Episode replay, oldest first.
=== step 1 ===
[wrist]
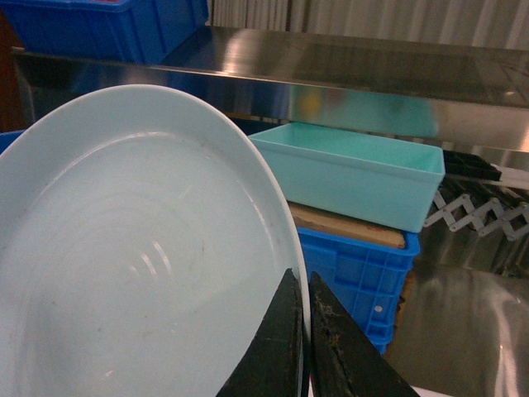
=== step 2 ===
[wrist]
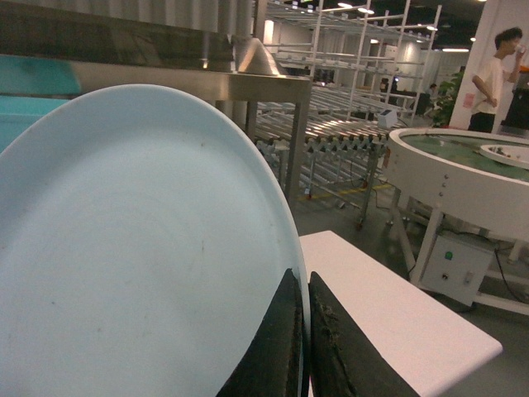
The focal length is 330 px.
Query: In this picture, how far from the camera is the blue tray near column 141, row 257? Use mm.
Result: approx. 133 millimeters
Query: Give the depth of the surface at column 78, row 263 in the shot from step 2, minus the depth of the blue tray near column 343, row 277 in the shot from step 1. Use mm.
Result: -353 millimeters
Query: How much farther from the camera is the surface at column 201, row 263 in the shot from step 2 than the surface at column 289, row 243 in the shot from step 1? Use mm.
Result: 31 millimeters
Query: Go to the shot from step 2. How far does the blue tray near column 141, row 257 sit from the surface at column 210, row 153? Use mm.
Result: approx. 50 millimeters
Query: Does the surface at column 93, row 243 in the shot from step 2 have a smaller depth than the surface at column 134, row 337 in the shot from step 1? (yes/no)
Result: no
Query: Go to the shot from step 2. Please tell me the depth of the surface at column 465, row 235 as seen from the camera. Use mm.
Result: approx. 1669 millimeters
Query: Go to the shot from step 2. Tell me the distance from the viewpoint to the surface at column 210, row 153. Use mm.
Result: approx. 128 millimeters
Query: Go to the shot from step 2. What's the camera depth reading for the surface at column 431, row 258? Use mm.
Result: approx. 1702 millimeters
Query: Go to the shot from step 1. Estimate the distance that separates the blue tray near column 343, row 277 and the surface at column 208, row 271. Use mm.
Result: approx. 409 millimeters
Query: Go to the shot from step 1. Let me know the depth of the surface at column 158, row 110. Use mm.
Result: approx. 129 millimeters
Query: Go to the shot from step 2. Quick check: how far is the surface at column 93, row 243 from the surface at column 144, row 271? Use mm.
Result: approx. 31 millimeters
